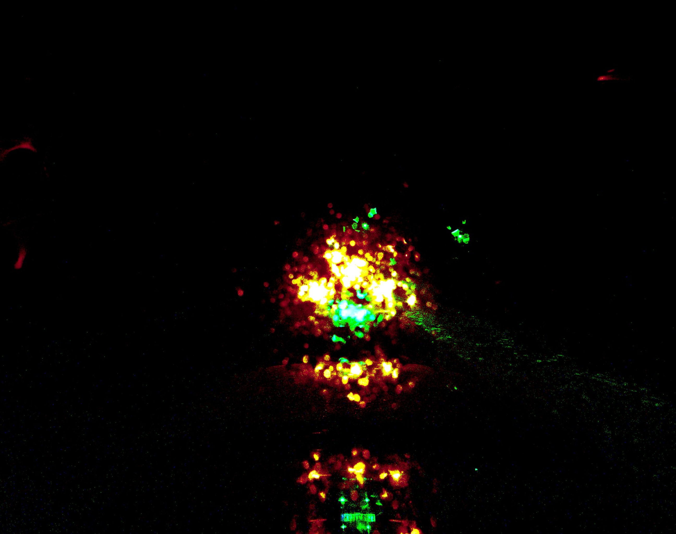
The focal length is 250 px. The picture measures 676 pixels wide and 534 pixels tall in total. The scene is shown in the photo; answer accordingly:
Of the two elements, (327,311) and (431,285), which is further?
(431,285)

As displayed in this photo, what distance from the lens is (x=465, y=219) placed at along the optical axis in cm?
1613

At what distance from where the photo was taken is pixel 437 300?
9891 mm

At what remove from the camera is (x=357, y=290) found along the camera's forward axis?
16.4ft

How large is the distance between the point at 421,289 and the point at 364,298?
7961 mm

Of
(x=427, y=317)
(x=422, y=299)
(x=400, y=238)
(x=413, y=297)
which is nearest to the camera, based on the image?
(x=427, y=317)

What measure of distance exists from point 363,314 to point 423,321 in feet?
7.36

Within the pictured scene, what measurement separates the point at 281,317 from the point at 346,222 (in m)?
43.1

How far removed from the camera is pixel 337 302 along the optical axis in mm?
5019

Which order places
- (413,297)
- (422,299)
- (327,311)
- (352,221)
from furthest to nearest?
(352,221), (413,297), (422,299), (327,311)

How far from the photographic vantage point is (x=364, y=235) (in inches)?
1943

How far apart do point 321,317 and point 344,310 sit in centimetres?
51

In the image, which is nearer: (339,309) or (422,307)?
(339,309)

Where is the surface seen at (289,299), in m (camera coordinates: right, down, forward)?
(-2.63, 1.66, 12.39)

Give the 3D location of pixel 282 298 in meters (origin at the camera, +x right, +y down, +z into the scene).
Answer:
(-3.17, 1.72, 13.36)

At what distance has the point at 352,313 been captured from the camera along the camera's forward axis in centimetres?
492

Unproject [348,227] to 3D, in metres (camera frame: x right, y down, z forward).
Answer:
(1.03, -7.38, 50.07)

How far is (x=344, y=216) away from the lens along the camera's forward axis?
5264cm

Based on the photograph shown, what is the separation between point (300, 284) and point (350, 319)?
46711mm

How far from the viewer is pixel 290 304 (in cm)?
1055

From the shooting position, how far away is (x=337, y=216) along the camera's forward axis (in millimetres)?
52442

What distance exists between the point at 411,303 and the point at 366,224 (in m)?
41.1

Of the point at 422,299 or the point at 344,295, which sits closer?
the point at 344,295
